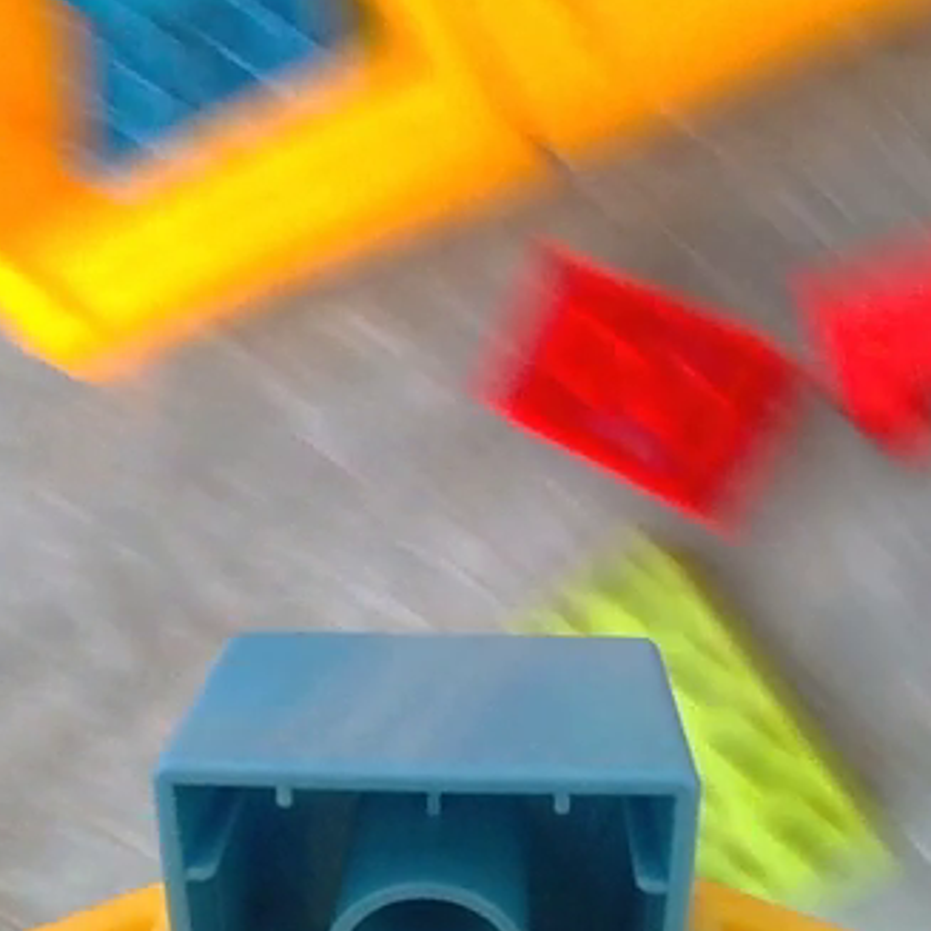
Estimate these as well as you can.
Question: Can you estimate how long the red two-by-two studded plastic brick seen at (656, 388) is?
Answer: ~4.7 centimeters

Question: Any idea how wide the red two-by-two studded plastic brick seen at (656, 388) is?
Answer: ~3.1 centimeters

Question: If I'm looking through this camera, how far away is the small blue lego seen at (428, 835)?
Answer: ~7.4 centimeters

